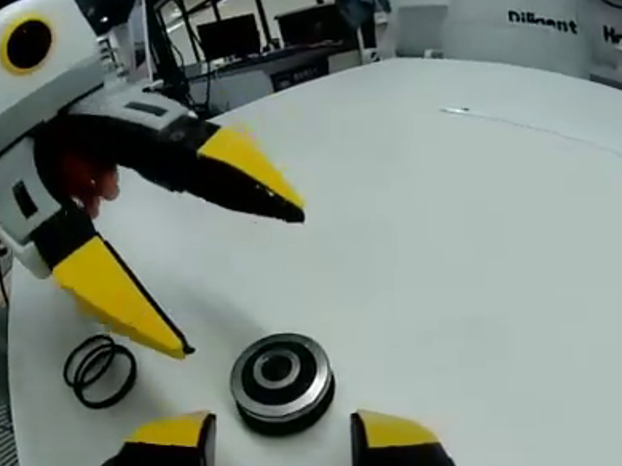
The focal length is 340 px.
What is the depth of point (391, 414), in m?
0.120
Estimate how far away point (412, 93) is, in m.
0.502
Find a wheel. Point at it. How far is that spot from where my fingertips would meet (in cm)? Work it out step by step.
Where the fingertips would meet: at (284, 410), depth ≈ 12.5 cm
Wheel: at (283, 382), depth ≈ 12.4 cm
Ahead = object depth - fingertip depth = 12.4 - 12.5 = -0.1 cm
Right of the fingertips ≈ -0.1 cm
Down from the fingertips ≈ -1.3 cm
Distance = √(ahead² + right² + down²) = √((-0.1)² + (-0.1)² + (-1.3)²) = 1.3 cm
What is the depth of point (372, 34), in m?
2.059
